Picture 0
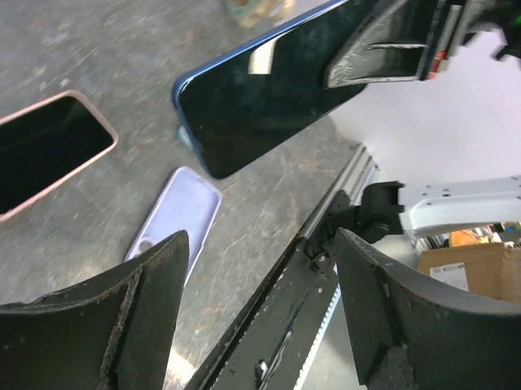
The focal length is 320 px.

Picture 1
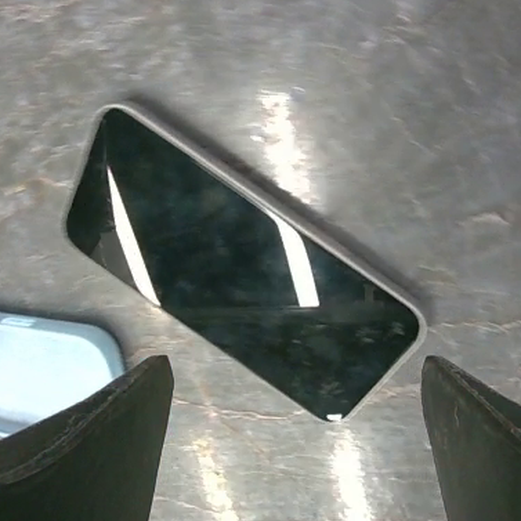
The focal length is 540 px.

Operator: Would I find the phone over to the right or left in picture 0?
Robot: Left.
